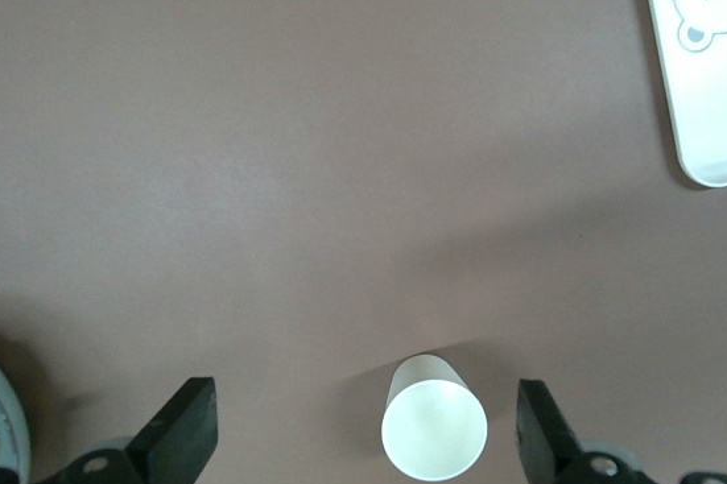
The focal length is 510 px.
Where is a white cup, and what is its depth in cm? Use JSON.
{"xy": [434, 431], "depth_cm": 36.7}
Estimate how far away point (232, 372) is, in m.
0.443
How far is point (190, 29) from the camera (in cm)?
41.7
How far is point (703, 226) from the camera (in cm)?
44.8
